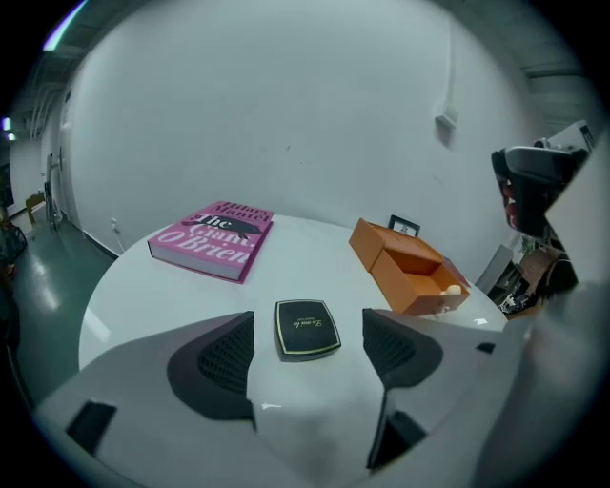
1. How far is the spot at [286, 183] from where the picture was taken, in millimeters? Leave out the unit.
472
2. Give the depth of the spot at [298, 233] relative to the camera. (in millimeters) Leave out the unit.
380
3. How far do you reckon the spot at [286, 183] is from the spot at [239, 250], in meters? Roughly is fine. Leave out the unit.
0.35
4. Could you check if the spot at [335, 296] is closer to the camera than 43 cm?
Yep
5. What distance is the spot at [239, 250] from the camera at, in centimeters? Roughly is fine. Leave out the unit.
20
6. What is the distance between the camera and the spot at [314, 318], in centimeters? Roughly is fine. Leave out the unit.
15
